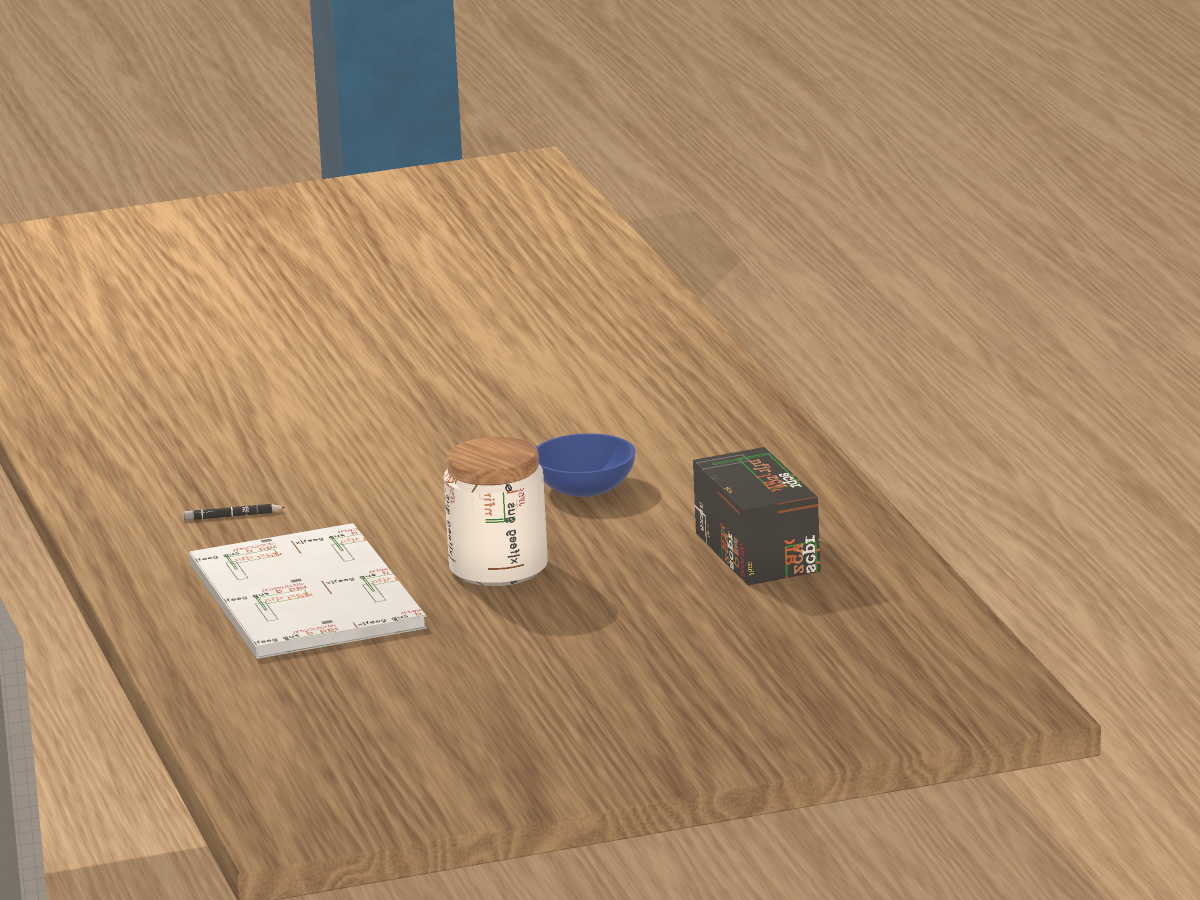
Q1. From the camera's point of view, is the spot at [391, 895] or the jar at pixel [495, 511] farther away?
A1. The spot at [391, 895].

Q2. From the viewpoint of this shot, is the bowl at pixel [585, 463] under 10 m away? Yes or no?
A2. Yes.

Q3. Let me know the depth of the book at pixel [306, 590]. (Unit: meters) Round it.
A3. 4.8 m.

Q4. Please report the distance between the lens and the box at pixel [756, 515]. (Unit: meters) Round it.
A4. 4.8 m.

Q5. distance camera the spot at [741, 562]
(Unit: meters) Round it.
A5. 4.8 m.

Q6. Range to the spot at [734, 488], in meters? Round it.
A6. 4.8 m.

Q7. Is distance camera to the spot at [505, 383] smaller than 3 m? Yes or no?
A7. No.

